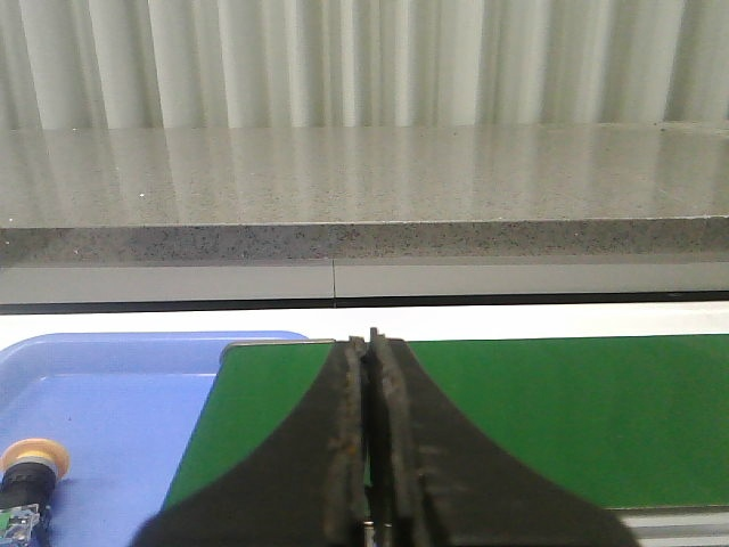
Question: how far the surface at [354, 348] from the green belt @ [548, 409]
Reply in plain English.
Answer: Straight line: 24.8 cm.

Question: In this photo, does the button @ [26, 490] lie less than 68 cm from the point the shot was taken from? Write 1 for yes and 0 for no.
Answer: 1

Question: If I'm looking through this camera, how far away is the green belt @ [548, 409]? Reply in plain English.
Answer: Roughly 32.2 cm.

